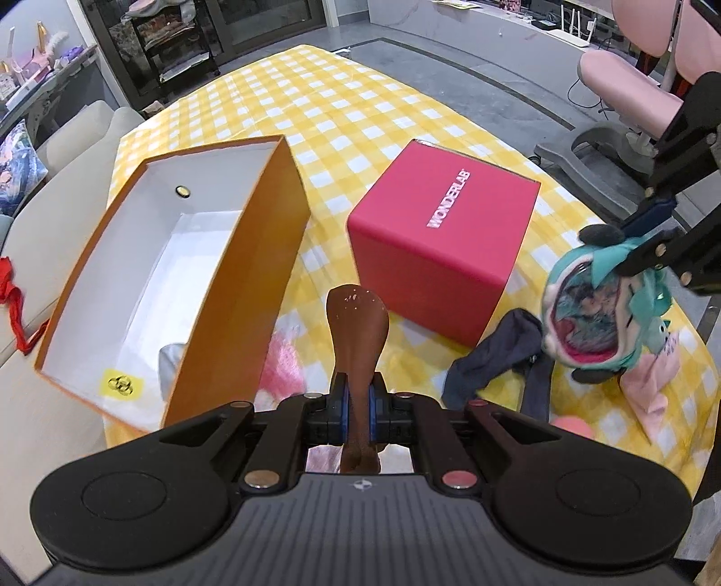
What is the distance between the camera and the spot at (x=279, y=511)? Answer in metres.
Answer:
approx. 0.048 meters
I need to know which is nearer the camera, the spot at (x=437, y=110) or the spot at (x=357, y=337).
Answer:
the spot at (x=357, y=337)
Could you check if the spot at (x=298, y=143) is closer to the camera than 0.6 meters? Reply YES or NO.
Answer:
YES
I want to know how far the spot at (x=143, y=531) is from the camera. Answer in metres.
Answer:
approx. 0.036 meters
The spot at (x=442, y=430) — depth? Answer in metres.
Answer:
approx. 0.077 meters
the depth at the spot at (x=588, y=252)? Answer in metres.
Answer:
approx. 0.173 meters
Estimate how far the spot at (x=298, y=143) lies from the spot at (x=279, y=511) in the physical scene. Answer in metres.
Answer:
approx. 0.505 meters
